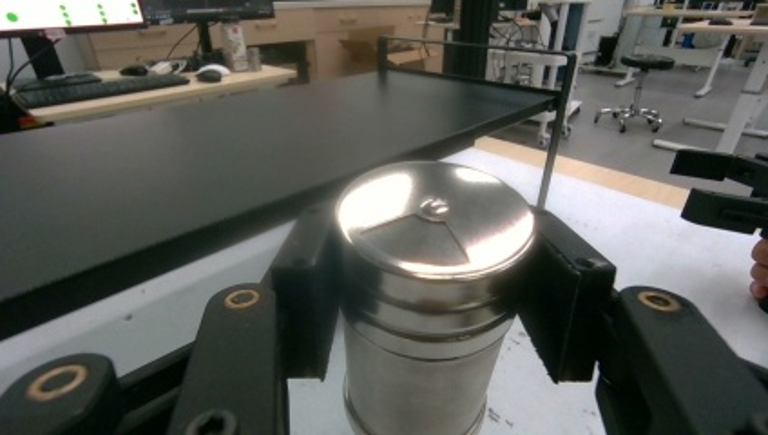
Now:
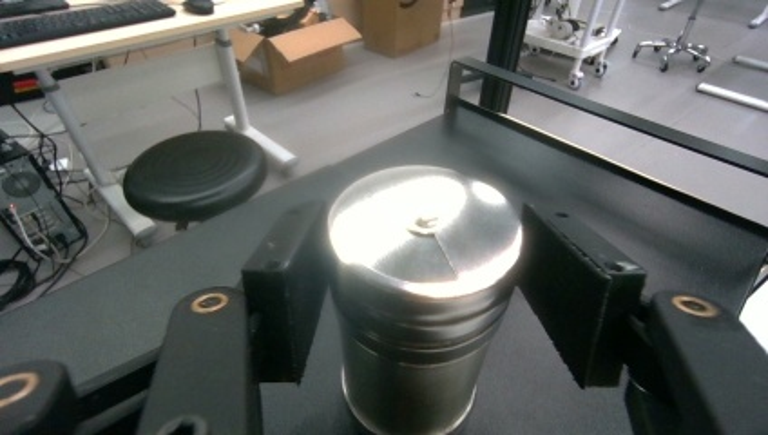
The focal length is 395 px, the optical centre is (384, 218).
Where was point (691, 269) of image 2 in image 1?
[498, 103]
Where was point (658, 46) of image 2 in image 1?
[616, 112]
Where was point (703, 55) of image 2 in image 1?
[656, 118]
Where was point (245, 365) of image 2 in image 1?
on the gripper
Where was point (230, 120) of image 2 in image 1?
hidden
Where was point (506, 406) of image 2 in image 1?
[370, 128]
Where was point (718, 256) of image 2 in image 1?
[517, 101]
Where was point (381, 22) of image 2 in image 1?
hidden
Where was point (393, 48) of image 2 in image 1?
hidden
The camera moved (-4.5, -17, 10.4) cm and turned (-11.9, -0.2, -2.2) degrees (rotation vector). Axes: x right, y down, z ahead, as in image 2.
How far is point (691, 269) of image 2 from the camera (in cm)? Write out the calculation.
In image 1: (498, 103)
Lens distortion: small
Without the rotation = (498, 103) rotated by (11.9, 0.2, 2.2) degrees = (516, 12)
Disparity in y = 12 - 269 = -257 px
Pixels from centre = 12 - 218 = -206 px
Depth = (focal length * move down - pixels from centre * move ahead) / disparity = (395 * (-17) - (-206) * 10.4) / (-257) = (-6715 - (-2142.4)) / (-257) = -4572.6 / (-257) = 17.8 cm
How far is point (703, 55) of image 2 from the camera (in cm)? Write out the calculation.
In image 1: (656, 118)
Lens distortion: small
Without the rotation = (656, 118) rotated by (11.9, 0.2, 2.2) degrees = (685, 36)
Disparity in y = 36 - 55 = -19 px
Pixels from centre = 36 - 218 = -182 px
Depth = (focal length * move down - pixels from centre * move ahead) / disparity = (395 * (-17) - (-182) * 10.4) / (-19) = (-6715 - (-1892.8)) / (-19) = -4822.2 / (-19) = 253.8 cm
